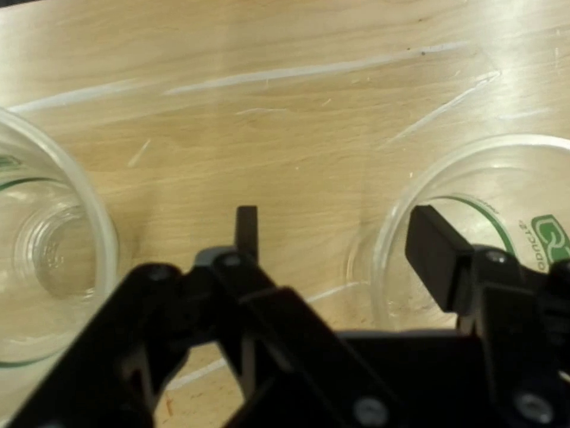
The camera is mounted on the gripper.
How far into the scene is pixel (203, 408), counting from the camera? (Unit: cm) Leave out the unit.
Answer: 23.1
